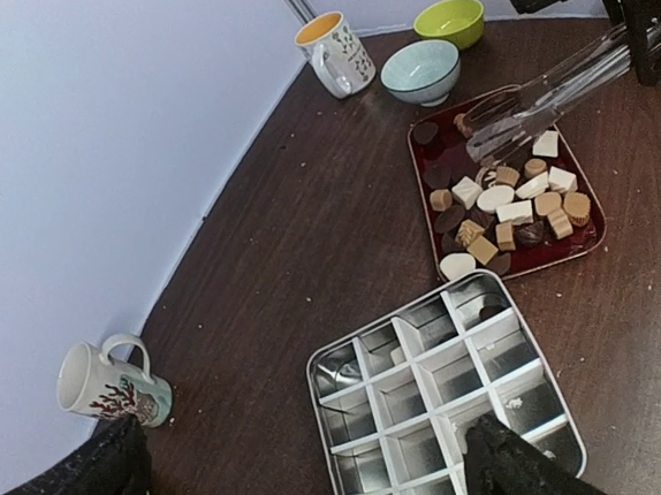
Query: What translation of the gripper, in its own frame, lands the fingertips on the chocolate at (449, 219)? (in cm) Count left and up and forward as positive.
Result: [-14.3, -4.4, 28.2]
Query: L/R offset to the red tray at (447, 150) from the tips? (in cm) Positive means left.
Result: -16.8
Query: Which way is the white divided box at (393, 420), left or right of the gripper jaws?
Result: right
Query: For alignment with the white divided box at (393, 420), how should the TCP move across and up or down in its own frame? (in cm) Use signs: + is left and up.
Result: [-7.1, -16.2]
